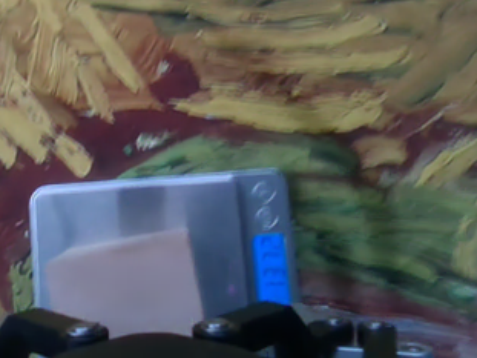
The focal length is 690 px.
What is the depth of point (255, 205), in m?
0.338
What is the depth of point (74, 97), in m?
0.355
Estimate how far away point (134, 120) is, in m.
0.353
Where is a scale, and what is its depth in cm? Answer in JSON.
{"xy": [163, 249], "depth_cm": 25.3}
